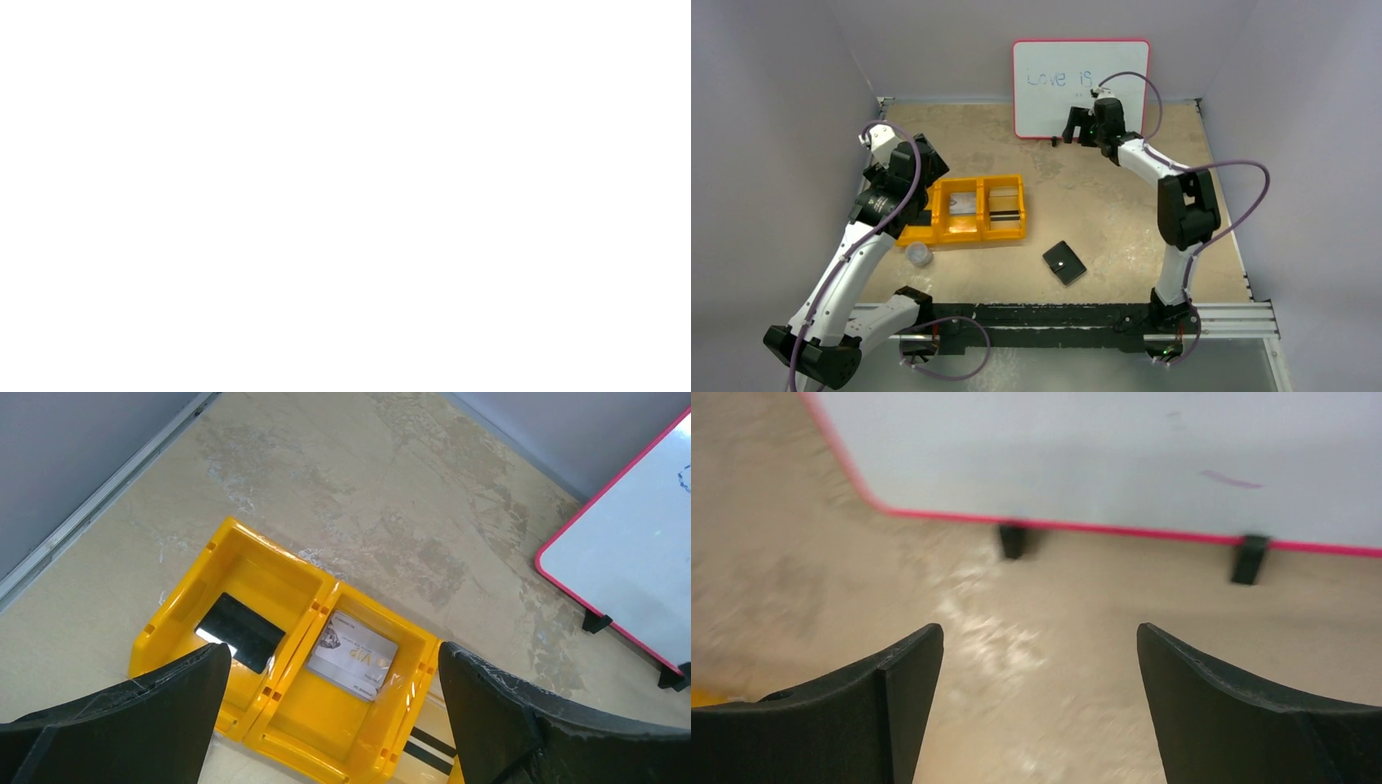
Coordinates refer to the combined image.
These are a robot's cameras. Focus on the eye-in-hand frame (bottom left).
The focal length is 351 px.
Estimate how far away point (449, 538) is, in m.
0.482
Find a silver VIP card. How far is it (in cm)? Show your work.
Position in the image: (352, 655)
Opposite edges: (337, 686), (369, 628)
Apparent span = sqrt((369 - 337)^2 + (686 - 628)^2) = 66 px
Actual span: about 7.2 cm
Distance from the camera = focal length * actual span / apparent span = 351 * 7.2 / 66 = 38.3 cm
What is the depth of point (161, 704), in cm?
9.3
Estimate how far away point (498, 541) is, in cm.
50.2
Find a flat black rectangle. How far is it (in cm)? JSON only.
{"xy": [240, 631], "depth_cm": 38.2}
